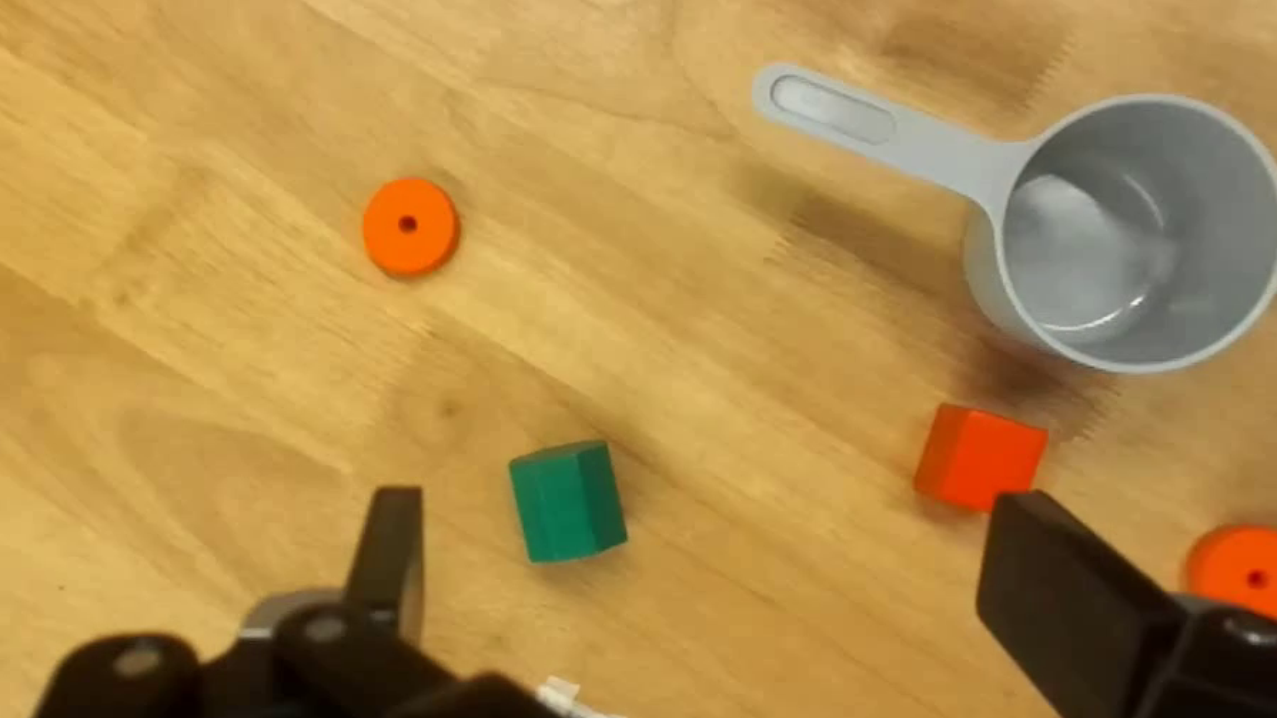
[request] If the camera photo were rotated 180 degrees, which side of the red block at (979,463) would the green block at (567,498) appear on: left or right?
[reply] right
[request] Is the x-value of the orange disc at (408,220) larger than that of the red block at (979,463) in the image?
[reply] no
